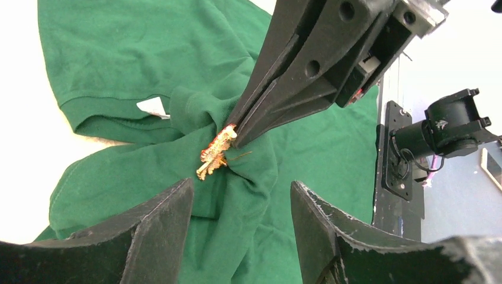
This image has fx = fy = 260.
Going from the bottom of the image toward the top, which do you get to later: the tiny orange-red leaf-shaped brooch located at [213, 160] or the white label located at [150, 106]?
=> the white label
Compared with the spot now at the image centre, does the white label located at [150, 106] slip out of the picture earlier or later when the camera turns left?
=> later
